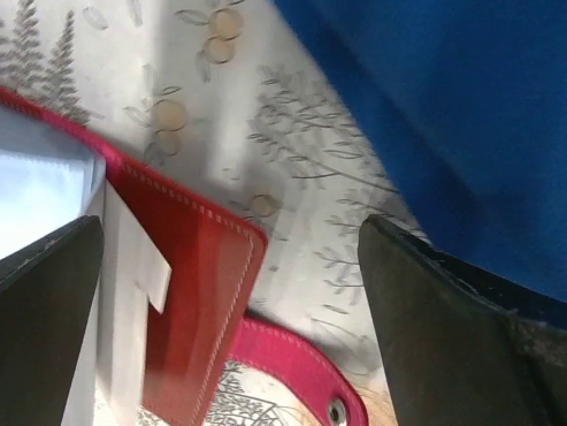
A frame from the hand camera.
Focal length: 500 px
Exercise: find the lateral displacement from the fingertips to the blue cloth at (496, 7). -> right 5.2 cm
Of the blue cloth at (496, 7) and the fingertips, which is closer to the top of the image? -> the blue cloth at (496, 7)
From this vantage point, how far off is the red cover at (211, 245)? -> 17.4 cm
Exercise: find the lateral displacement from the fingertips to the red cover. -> left 0.6 cm
